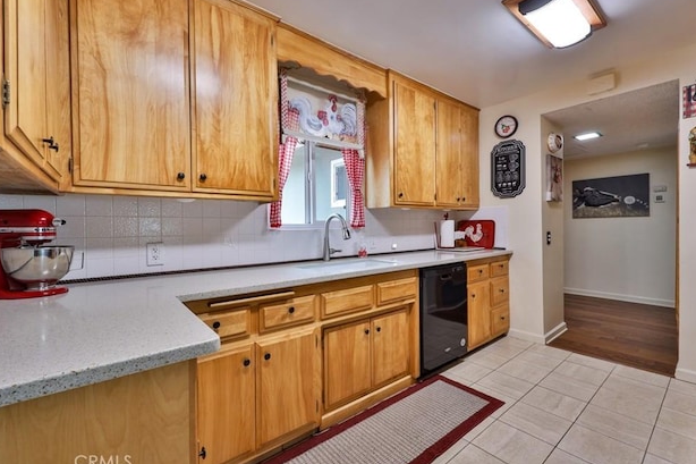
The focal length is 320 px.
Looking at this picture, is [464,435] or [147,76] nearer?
[147,76]

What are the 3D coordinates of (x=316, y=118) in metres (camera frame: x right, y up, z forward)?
(-0.23, 0.85, 2.37)

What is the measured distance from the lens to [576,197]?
15.9 ft

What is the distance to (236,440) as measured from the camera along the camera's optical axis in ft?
4.67

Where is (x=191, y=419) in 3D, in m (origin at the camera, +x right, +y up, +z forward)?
(-0.38, -0.45, 0.76)

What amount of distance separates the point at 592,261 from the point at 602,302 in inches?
25.4

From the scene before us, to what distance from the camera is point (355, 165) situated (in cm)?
260

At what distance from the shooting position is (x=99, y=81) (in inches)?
52.7

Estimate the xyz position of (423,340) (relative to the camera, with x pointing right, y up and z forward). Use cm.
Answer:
(54, -77, 226)

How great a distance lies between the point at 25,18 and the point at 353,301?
5.47 feet

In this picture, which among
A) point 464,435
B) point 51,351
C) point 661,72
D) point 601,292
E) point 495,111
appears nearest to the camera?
point 51,351

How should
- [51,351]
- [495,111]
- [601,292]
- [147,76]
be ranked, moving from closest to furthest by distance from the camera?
[51,351] → [147,76] → [495,111] → [601,292]

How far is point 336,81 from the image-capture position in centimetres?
239

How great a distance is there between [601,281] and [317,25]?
17.1ft

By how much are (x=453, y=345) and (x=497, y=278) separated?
902 mm

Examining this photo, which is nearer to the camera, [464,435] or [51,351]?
[51,351]

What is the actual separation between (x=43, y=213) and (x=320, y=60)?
66.8 inches

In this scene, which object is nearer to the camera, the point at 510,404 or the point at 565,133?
the point at 510,404

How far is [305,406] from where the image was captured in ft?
5.43

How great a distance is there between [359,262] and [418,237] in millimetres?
1117

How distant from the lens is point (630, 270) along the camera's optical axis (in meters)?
4.40

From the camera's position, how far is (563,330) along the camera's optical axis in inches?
129

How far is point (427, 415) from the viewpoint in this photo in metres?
1.89
